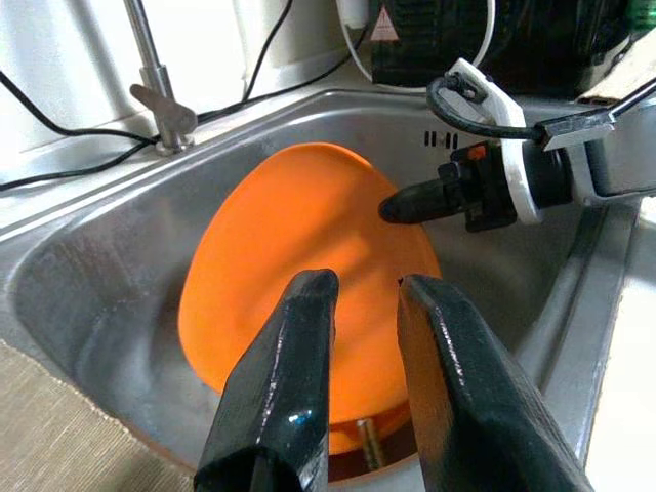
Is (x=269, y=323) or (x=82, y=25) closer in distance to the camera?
(x=269, y=323)

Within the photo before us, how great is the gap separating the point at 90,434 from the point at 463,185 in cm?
25.6

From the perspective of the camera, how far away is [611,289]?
0.707 ft

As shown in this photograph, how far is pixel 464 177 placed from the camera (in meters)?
0.285

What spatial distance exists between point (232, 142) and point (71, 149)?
16.4 centimetres

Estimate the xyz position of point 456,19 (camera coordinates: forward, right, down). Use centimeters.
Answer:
(49.6, 15.2, -28.4)

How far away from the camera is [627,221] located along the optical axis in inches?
10.34

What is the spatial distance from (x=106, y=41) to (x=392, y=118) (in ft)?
1.106

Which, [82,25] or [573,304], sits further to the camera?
[82,25]

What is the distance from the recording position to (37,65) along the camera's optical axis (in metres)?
0.389

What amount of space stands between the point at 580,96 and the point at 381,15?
0.894 feet

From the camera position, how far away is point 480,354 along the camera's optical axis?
6.6 cm

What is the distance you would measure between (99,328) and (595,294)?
372mm

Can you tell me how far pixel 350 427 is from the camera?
306 mm

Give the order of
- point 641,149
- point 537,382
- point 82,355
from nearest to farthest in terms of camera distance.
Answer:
point 537,382, point 641,149, point 82,355

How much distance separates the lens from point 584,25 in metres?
0.436

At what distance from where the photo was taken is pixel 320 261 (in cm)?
37.6

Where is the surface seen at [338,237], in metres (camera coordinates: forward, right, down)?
(0.373, 0.006, -0.013)

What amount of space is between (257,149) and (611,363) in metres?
0.416

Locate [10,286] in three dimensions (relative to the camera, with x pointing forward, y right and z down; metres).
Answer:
(0.283, -0.222, 0.023)

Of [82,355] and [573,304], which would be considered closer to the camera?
[573,304]

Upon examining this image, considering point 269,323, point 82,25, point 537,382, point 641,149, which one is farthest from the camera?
point 82,25

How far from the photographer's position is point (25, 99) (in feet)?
1.059
